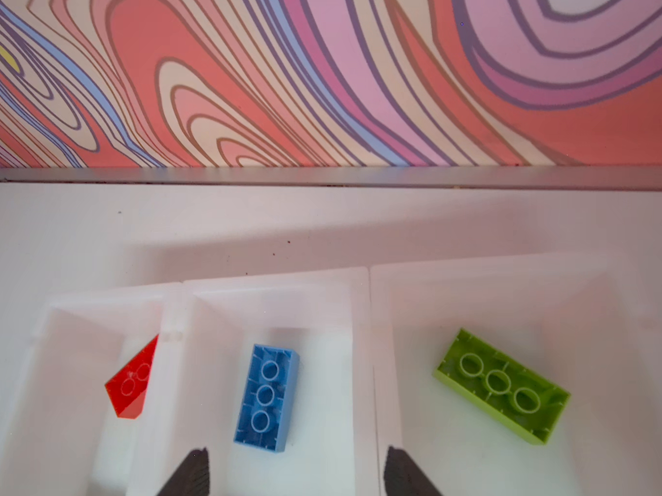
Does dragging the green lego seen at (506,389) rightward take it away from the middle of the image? yes
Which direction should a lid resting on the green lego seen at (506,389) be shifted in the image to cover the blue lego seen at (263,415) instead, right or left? left
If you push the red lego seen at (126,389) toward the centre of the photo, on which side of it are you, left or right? left
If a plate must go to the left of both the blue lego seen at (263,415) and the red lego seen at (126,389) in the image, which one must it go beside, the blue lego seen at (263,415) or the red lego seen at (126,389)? the red lego
